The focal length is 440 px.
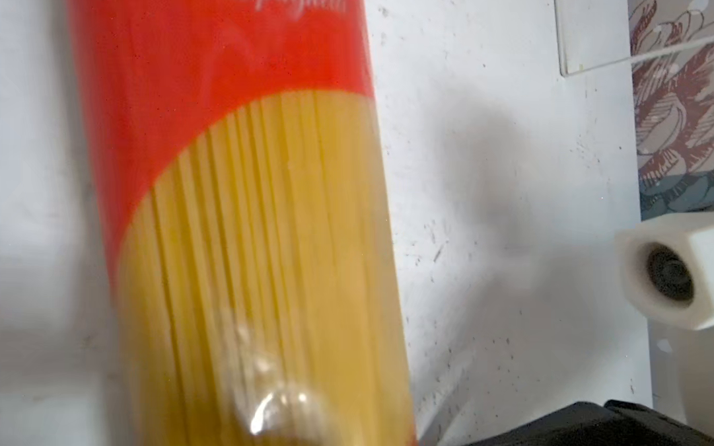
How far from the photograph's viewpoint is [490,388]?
0.789 ft

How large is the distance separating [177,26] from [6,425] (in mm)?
76

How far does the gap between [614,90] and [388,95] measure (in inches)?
17.46

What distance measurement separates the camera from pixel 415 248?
0.193 meters

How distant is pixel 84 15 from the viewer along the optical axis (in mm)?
77

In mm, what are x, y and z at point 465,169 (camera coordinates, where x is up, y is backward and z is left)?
(24, -237, -49)

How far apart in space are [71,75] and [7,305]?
4.6 cm

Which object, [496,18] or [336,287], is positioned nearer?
[336,287]

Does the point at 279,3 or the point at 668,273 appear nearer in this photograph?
the point at 279,3

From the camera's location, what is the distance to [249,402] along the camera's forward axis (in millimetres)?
86

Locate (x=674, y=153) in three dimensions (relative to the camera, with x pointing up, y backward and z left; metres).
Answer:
(0.078, -0.675, -0.381)

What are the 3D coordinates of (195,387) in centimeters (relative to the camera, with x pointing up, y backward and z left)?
(-3.0, -8.1, 3.1)

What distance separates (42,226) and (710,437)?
227 mm

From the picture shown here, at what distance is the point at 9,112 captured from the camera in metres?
0.073

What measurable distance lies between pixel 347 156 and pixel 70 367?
7.4 centimetres

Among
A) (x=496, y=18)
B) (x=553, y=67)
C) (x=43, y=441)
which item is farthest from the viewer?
(x=553, y=67)

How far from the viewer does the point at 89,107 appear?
7.9cm

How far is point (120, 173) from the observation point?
7.7 centimetres

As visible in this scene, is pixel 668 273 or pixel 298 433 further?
pixel 668 273

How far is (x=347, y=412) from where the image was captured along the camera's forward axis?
0.102 meters

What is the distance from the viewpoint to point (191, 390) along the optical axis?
80mm

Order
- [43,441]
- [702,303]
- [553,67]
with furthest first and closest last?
[553,67], [702,303], [43,441]
